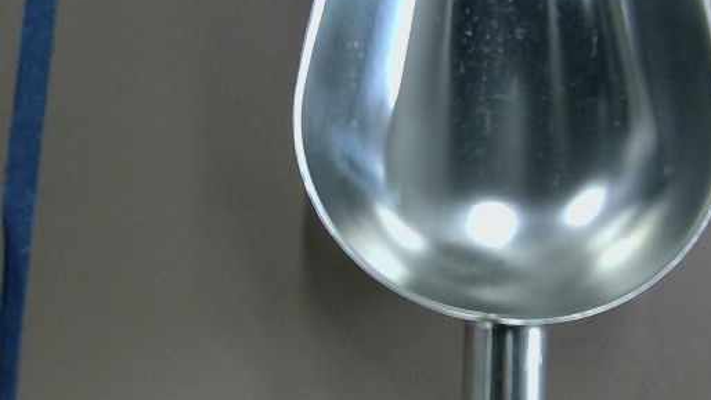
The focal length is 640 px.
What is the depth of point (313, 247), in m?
0.186
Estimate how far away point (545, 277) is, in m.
0.149
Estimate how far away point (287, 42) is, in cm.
18.6
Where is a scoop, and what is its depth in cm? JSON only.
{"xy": [515, 115], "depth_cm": 17.8}
